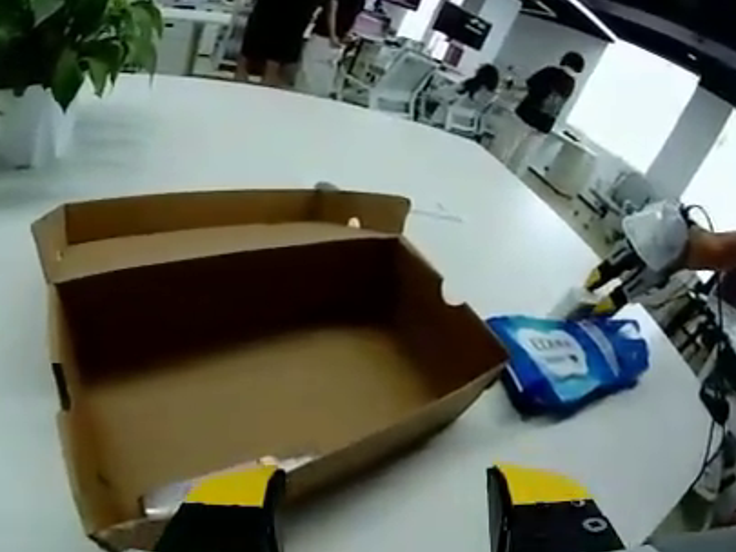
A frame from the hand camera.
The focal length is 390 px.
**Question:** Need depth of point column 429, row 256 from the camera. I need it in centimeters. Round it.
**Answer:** approx. 53 centimeters

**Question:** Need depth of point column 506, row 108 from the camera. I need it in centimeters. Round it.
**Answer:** approx. 348 centimeters

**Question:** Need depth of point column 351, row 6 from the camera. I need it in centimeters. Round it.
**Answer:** approx. 232 centimeters

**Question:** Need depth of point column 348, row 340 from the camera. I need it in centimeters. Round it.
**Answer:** approx. 35 centimeters

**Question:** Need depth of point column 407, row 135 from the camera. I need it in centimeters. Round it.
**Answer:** approx. 99 centimeters

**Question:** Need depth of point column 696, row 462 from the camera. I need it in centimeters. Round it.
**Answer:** approx. 37 centimeters

